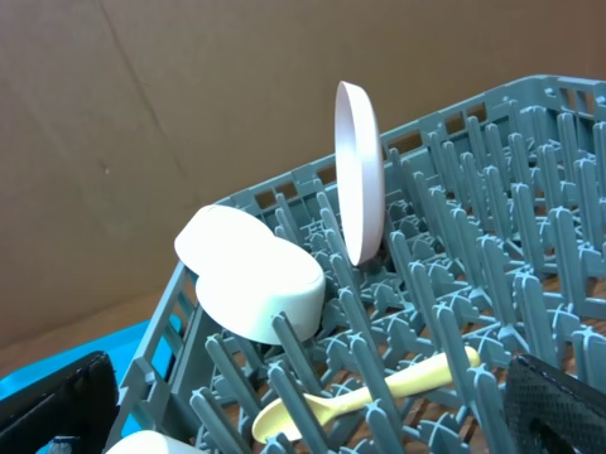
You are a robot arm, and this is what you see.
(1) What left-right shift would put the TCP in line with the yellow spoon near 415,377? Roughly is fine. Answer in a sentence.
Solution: In the left-right direction, the yellow spoon near 415,377 is displaced from the claw by 7 centimetres to the right.
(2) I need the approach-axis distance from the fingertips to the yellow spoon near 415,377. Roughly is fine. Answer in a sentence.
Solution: For the fingertips to be even with the yellow spoon near 415,377, the arm must advance 14 centimetres.
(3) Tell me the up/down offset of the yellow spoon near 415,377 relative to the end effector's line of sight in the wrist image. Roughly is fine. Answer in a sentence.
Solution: Looking through the wrist camera, the vertical separation between the gripper's forward line and the yellow spoon near 415,377 is 14 centimetres down.
